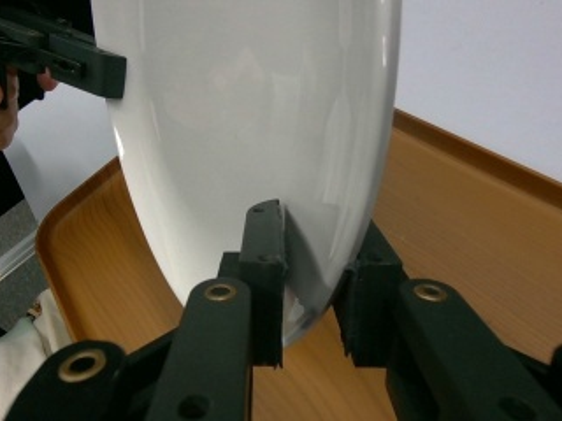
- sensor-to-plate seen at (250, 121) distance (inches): 4.8
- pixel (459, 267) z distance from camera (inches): 8.3
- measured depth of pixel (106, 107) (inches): 16.3
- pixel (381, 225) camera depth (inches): 9.3
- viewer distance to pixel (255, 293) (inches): 2.9
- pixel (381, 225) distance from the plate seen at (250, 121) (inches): 5.5
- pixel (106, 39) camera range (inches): 7.9
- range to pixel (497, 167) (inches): 9.1
